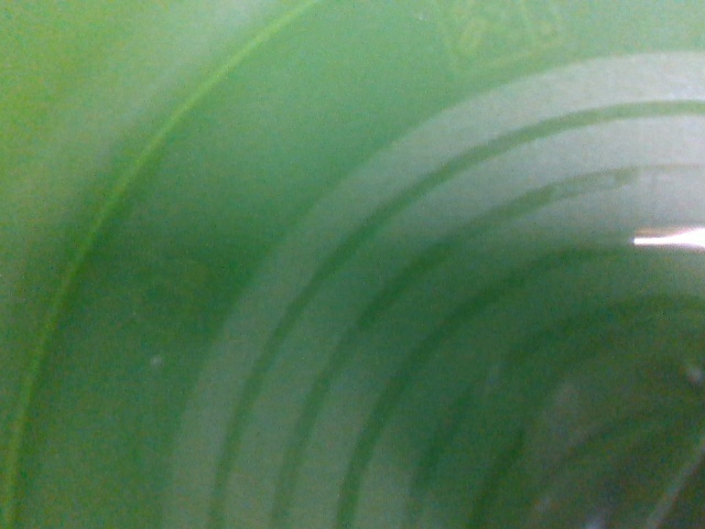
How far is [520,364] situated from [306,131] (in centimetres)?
3.5

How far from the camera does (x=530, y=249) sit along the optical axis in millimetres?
75

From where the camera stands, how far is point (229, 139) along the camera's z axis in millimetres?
75

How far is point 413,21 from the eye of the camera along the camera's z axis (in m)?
0.075

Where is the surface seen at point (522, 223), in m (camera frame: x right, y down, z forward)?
(0.019, -0.005, 0.075)

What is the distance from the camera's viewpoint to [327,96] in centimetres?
7.5

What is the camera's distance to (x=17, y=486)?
7.5cm

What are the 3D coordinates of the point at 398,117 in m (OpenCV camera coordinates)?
(0.005, -0.017, 0.075)

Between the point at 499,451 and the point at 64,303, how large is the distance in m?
0.051

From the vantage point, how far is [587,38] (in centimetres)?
7.5

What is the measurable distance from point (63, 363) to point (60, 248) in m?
0.013

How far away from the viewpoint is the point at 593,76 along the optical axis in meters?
0.075

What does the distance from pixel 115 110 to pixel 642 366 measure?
0.064 m

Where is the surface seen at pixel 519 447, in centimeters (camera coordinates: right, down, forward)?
(1.8, 2.0, 7.5)

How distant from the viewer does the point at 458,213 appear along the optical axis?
0.246 feet

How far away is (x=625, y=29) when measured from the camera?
74mm

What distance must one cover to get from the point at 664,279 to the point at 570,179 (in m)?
0.015
